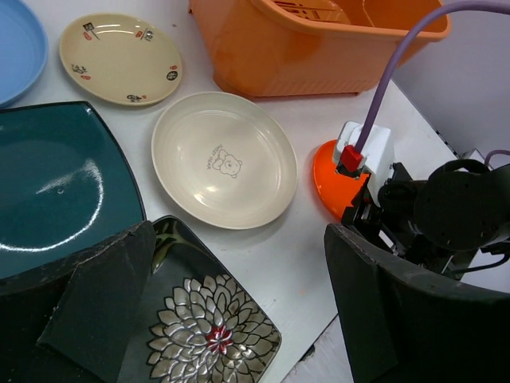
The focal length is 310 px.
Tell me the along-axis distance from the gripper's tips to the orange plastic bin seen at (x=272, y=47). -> Roughly 29.0 cm ahead of the tips.
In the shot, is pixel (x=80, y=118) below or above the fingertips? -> In the shot, pixel (x=80, y=118) is above the fingertips.
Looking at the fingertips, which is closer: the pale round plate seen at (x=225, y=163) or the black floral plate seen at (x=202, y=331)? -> The black floral plate, it's closer.
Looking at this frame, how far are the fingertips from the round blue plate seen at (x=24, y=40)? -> 40.9 cm from the fingertips.
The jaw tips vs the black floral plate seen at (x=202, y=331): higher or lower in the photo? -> In the photo, the jaw tips appear higher than the black floral plate seen at (x=202, y=331).
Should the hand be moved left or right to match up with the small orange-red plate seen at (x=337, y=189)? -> Right, as far as I can tell.
